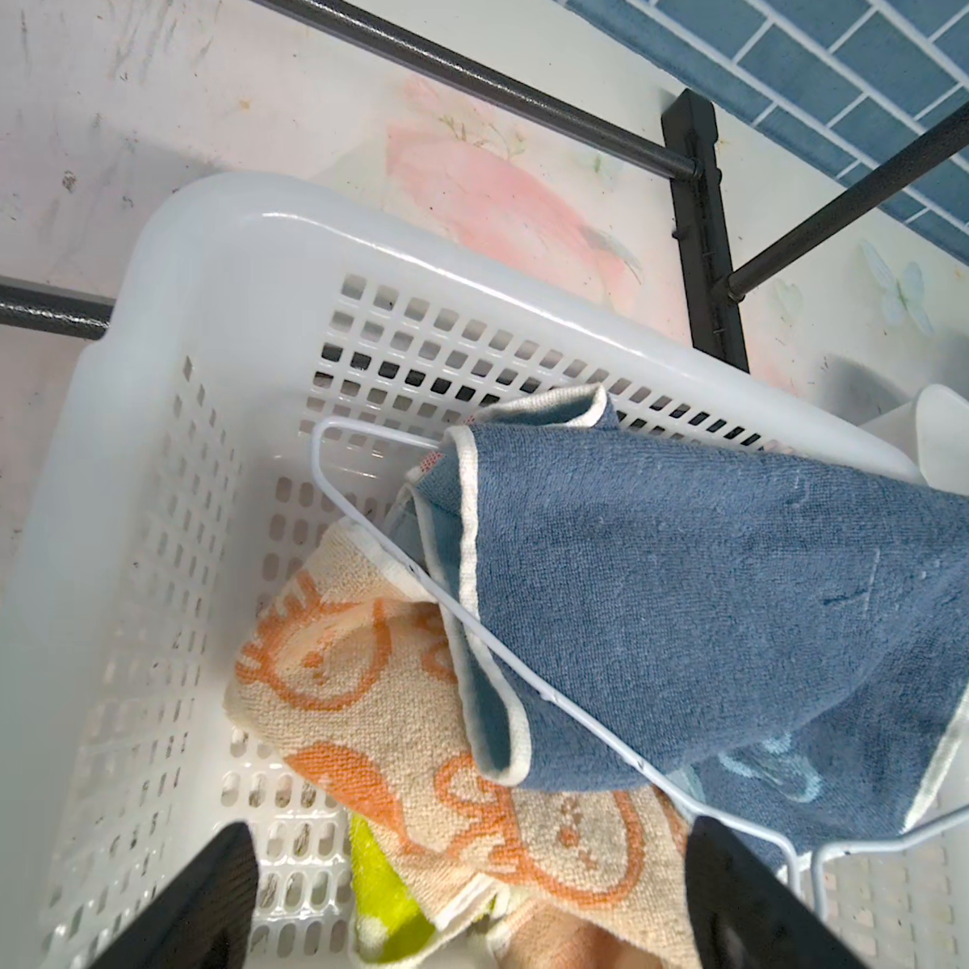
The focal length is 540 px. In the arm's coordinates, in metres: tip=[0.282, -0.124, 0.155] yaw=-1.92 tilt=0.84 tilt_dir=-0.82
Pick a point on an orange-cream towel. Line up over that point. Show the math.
Orange-cream towel: pixel (367, 722)
Spot straight below the gripper: (361, 769)
Offset right in the picture ≈ 0.001 m
Offset up in the picture ≈ 0.011 m
Picture right, in the arm's axes = (cos(yaw), sin(yaw)) = (cos(-1.92), sin(-1.92)) = (-0.342, -0.940)
Picture up, in the arm's axes = (-sin(yaw), cos(yaw)) = (0.940, -0.342)
Move = offset right × picture right + offset up × picture up = 0.001 × (-0.342, -0.940) + 0.011 × (0.940, -0.342) = (0.010, -0.005) m
New position = tip + move = (0.282, -0.124) + (0.010, -0.005) = (0.292, -0.129) m
Distance to move = √(0.010² + (-0.005)²) = 0.011 m
Lined up to begin with (within 0.02 m)? 0.011 < 0.02, so yes
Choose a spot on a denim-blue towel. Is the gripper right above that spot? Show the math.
Denim-blue towel: pixel (720, 587)
Spot straight below the gripper: (361, 769)
Offset right in the picture ≈ 0.129 m
Offset up in the picture ≈ 0.052 m
Picture right, in the arm's axes = (cos(yaw), sin(yaw)) = (cos(-1.92), sin(-1.92)) = (-0.342, -0.940)
Picture up, in the arm's axes = (-sin(yaw), cos(yaw)) = (0.940, -0.342)
Move = offset right × picture right + offset up × picture up = 0.129 × (-0.342, -0.940) + 0.052 × (0.940, -0.342) = (0.005, -0.139) m
New position = tip + move = (0.282, -0.124) + (0.005, -0.139) = (0.287, -0.263) m
Distance to move = √(0.005² + (-0.139)²) = 0.139 m
Lined up (within 0.02 m)? 0.139 ≥ 0.02, so no
